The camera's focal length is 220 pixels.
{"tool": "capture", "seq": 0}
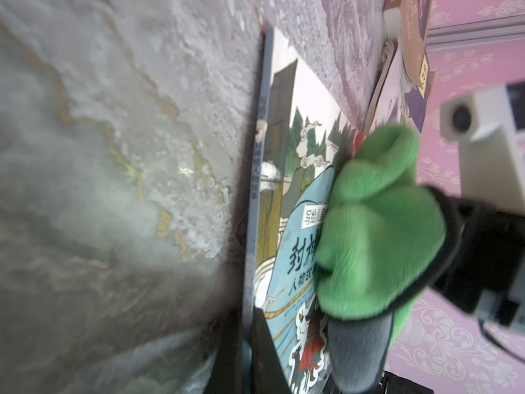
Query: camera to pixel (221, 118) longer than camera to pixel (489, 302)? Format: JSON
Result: {"estimate": false}
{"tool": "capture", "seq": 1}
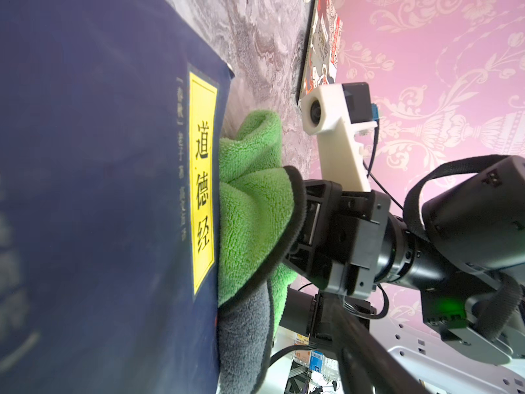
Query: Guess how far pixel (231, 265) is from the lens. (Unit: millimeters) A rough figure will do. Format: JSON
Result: {"estimate_mm": 129}
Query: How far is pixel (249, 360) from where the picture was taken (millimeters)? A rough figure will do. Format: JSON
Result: {"estimate_mm": 136}
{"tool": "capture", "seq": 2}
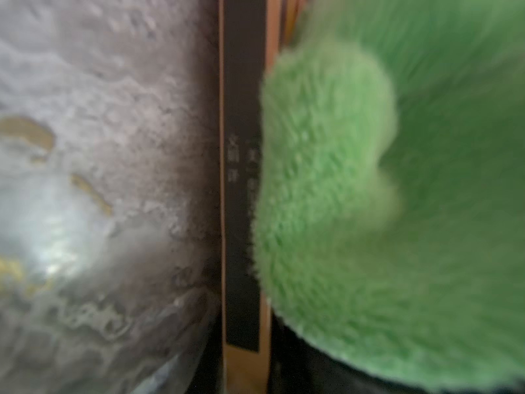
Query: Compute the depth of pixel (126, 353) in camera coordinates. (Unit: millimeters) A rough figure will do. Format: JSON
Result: {"estimate_mm": 52}
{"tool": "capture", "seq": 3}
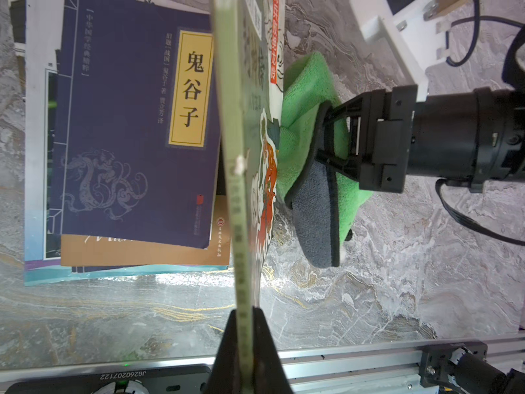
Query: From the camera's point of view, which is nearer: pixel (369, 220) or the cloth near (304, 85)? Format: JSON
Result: {"estimate": "cloth near (304, 85)"}
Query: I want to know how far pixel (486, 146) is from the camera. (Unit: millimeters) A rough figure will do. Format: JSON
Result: {"estimate_mm": 154}
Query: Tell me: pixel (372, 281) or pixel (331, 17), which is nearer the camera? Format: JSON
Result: {"estimate": "pixel (331, 17)"}
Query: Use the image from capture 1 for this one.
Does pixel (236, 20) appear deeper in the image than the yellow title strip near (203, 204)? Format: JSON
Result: {"estimate": true}
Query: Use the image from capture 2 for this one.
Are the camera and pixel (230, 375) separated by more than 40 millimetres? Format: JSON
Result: {"estimate": true}
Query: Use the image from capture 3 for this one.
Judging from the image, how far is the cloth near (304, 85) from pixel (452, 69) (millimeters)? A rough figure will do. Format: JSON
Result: {"estimate_mm": 381}
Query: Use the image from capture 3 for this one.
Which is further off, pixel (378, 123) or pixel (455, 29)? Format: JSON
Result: {"estimate": "pixel (455, 29)"}
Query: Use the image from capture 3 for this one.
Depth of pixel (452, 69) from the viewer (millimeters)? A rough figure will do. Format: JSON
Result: {"estimate_mm": 415}
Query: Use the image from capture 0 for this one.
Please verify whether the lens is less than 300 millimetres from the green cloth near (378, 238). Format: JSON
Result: {"estimate": true}
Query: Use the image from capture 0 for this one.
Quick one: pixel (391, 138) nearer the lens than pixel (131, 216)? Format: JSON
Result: {"estimate": false}
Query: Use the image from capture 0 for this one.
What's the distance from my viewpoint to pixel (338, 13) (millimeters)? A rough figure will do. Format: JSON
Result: {"estimate_mm": 129}
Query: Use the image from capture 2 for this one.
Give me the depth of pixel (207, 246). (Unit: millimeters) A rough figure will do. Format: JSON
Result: {"estimate_mm": 76}
